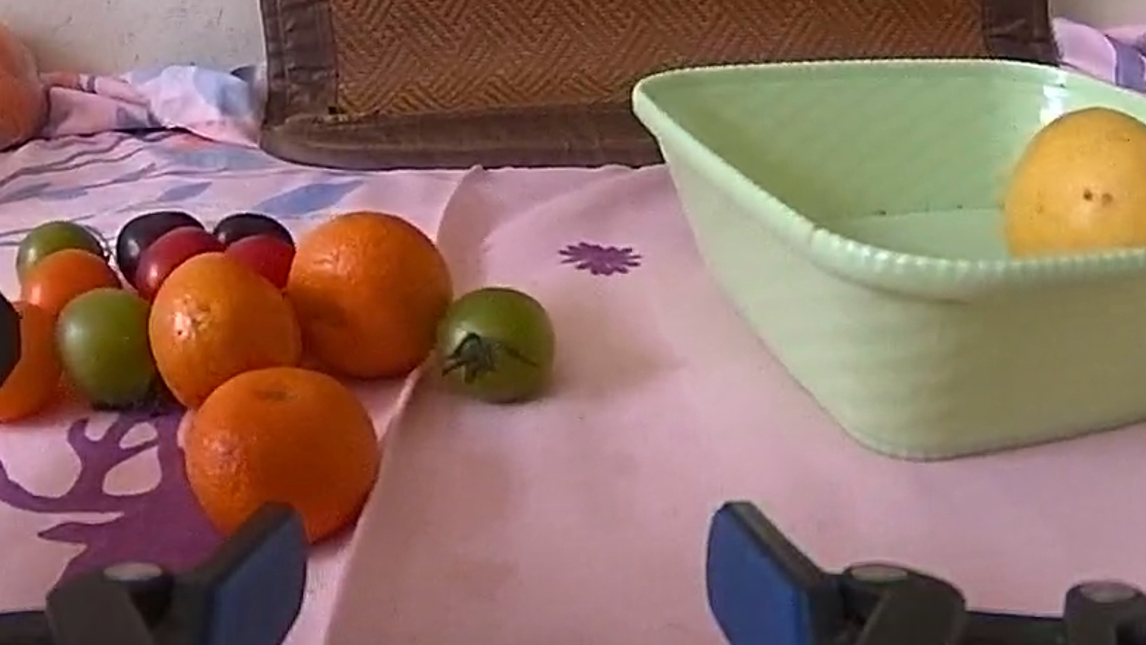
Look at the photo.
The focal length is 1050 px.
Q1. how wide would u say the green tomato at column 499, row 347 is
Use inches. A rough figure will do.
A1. About 1 in.

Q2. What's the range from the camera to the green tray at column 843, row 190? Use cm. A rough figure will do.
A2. About 34 cm.

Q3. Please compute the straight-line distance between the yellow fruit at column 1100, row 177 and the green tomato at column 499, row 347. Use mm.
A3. About 150 mm.

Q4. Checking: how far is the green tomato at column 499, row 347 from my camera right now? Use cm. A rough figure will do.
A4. About 24 cm.

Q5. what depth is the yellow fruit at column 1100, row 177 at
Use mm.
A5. About 221 mm.

